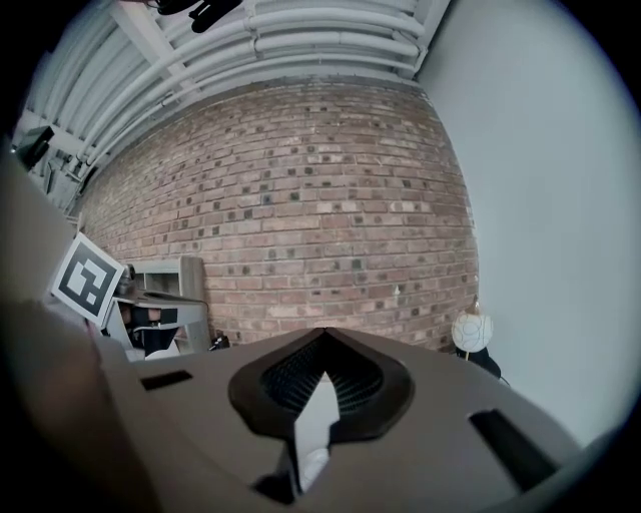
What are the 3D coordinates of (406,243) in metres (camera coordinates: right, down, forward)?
(0.342, -0.050, 0.598)

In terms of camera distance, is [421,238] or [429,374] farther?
[421,238]

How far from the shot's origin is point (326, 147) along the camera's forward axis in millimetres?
609

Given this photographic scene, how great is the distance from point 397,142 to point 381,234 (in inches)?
19.88

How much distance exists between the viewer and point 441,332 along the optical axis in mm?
583

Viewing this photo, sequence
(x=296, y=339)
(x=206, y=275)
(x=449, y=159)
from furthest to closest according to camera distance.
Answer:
(x=449, y=159)
(x=206, y=275)
(x=296, y=339)

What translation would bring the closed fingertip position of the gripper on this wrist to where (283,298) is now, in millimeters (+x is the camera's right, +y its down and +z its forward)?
(-157, 115, 469)

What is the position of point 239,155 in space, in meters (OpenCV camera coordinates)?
(-0.414, -0.484, 0.599)

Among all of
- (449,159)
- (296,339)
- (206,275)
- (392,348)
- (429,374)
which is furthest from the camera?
(449,159)

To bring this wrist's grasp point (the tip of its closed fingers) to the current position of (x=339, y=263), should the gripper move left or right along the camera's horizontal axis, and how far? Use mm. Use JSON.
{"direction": "right", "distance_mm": 60}

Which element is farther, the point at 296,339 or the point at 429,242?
the point at 429,242

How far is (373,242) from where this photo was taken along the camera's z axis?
0.594m

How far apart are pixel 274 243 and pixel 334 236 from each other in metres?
0.236

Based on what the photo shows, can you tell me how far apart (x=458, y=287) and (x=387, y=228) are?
47.6cm

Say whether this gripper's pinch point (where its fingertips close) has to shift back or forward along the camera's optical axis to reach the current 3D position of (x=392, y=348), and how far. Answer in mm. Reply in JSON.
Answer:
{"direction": "back", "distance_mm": 36}

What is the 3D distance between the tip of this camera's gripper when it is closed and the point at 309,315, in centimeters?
50.5

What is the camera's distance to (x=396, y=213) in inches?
23.72

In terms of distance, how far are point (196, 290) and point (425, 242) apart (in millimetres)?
1002

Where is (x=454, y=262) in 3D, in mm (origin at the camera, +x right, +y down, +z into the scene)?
(619, 30, 602)

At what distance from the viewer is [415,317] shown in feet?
1.917

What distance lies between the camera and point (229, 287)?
0.571 m

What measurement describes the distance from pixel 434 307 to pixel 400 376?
743mm

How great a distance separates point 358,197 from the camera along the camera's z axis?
0.601m

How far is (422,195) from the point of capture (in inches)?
24.03

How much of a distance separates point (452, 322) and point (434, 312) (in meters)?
0.146

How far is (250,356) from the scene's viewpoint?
60 mm
